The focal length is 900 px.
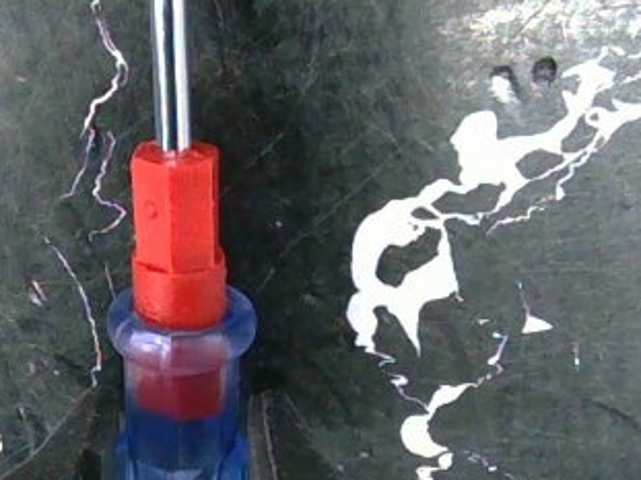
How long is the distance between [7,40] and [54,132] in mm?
14

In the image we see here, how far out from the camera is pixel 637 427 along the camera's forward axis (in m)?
0.149

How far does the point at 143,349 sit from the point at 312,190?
33mm

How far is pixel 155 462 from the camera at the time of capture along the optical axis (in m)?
0.129

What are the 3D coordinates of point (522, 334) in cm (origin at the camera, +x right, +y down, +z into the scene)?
(3.0, 1.5, 13.9)

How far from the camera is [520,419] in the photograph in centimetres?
14.9

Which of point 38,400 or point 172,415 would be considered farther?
point 38,400

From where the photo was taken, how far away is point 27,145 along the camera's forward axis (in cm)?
12.4

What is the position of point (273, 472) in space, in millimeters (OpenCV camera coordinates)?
(-6, 27, 104)

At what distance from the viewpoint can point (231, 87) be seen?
119mm

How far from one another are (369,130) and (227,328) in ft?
0.110

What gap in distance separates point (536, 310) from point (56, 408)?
0.082 metres

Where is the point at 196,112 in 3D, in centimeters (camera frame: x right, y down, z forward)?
(-1.7, -1.7, 12.1)

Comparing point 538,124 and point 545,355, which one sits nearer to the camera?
point 538,124

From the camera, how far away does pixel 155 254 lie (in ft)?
0.391

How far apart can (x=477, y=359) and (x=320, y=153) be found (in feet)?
0.142

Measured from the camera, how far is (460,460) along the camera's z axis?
0.154 m

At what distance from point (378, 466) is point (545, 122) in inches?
2.65

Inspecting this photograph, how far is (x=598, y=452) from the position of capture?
0.152 meters

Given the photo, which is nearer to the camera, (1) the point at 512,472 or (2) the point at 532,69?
(2) the point at 532,69

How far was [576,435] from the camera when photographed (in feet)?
0.492
